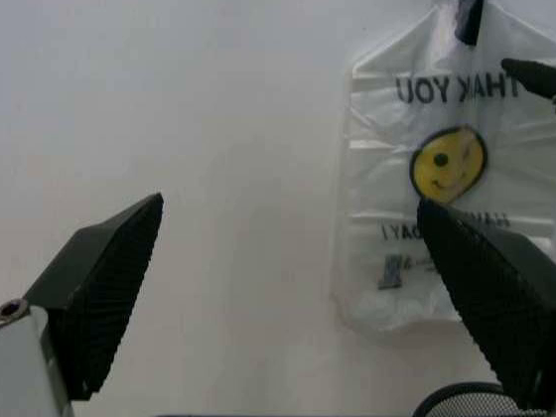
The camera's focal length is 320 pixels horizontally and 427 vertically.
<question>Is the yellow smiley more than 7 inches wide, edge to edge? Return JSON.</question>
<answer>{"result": false}</answer>
